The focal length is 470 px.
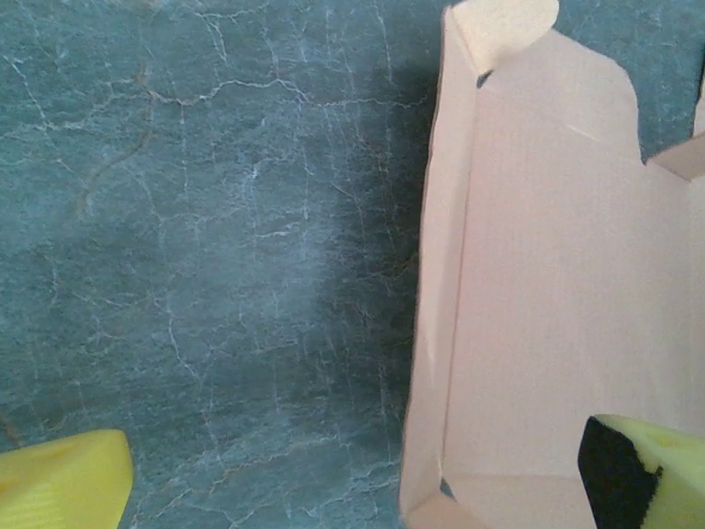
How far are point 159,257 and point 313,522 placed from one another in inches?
3.76

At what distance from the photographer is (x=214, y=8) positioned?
134 millimetres

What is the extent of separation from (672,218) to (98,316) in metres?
0.25

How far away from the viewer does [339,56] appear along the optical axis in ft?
0.50

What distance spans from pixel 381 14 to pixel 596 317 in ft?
0.49

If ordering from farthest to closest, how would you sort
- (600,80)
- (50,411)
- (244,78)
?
(600,80) → (244,78) → (50,411)

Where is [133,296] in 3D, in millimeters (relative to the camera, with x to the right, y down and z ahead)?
(-59, 9, 125)

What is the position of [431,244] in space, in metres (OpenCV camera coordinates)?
(0.026, -0.006, 0.154)

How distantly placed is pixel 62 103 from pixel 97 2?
1.12 inches

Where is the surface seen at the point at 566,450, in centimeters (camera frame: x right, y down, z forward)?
(8.6, 7.5, 18.8)

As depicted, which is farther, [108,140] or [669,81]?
[669,81]

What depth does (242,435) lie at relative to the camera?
139mm

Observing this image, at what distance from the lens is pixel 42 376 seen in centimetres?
11.6

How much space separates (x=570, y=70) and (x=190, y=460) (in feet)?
0.68

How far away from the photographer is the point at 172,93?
129mm

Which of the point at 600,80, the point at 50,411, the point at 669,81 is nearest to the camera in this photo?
the point at 50,411

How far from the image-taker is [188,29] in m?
0.13

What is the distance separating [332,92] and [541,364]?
0.13 metres

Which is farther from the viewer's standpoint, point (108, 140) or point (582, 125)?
point (582, 125)

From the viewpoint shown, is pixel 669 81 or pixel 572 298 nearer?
pixel 572 298

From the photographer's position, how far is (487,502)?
16.3cm

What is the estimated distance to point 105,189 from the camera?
0.12m

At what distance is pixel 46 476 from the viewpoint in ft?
0.24
